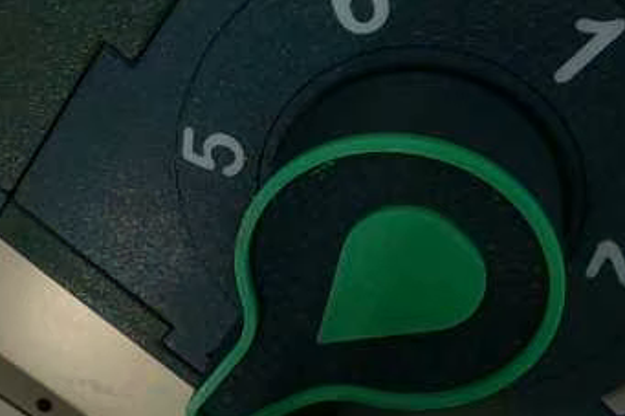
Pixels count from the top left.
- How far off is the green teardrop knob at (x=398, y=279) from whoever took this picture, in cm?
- Approx. 9.5 cm.
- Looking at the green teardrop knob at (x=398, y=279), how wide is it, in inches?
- Approx. 1.6 in.
